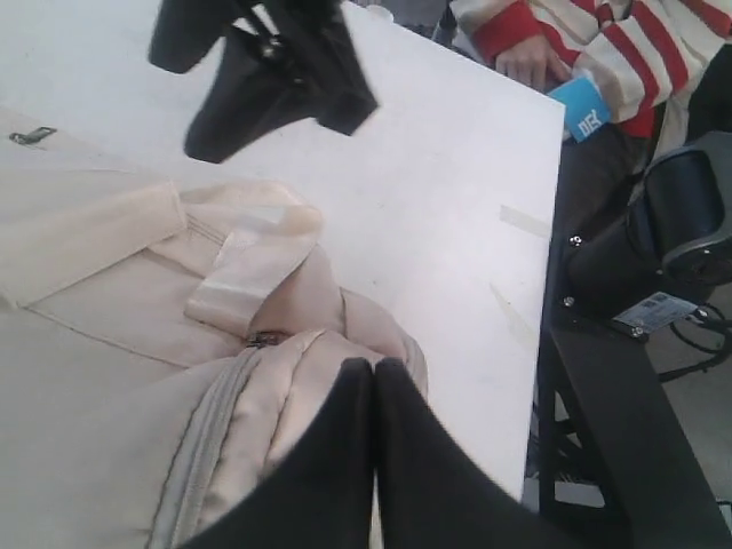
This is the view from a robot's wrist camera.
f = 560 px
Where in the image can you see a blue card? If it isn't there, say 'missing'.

(586, 112)

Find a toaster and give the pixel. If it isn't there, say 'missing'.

missing

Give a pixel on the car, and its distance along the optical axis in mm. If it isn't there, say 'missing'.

missing

